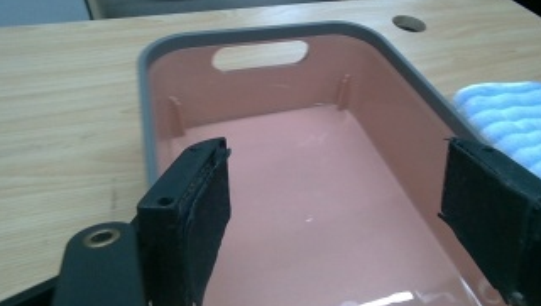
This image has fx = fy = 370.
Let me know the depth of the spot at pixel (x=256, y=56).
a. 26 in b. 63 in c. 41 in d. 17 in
d

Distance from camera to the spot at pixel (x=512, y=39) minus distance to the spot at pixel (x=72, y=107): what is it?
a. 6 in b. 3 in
a

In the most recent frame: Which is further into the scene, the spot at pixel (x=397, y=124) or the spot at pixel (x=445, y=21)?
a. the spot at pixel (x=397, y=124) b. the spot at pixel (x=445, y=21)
b

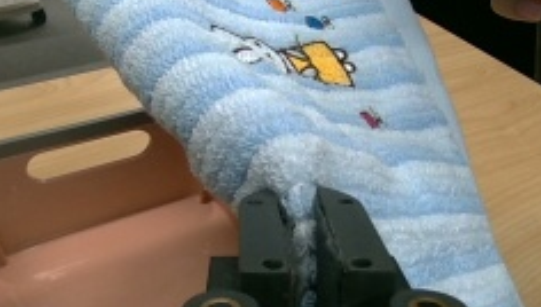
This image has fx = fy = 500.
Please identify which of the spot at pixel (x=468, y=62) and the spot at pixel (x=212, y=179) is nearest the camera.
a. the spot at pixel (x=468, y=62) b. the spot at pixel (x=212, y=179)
b

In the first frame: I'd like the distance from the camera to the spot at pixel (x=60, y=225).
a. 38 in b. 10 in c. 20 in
b

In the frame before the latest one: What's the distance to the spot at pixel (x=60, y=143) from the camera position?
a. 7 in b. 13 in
b

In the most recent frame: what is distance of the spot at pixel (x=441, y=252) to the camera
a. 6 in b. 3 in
a

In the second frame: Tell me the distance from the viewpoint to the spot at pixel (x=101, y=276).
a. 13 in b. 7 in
a

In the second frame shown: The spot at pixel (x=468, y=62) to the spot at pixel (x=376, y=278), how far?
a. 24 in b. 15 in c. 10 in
a

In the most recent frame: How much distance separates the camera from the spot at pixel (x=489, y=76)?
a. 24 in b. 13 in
a

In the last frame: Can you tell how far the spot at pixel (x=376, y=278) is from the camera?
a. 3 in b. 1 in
a

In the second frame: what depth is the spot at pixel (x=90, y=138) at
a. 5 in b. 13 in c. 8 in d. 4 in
b

